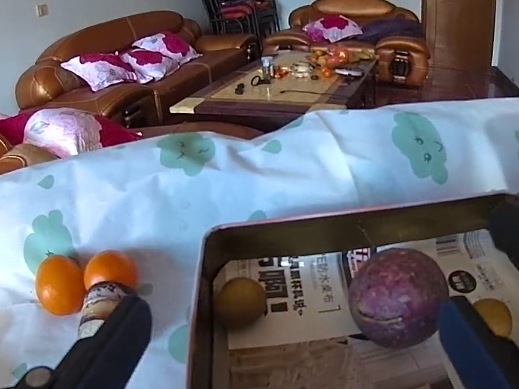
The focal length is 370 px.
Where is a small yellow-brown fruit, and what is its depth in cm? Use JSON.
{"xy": [238, 303], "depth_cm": 18.7}
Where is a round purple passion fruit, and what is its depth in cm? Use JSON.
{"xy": [397, 297], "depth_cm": 15.1}
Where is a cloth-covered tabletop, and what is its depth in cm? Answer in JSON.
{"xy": [160, 195], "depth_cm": 23.1}
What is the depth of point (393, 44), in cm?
297.9
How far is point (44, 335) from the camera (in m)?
0.181
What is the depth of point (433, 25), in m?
3.710
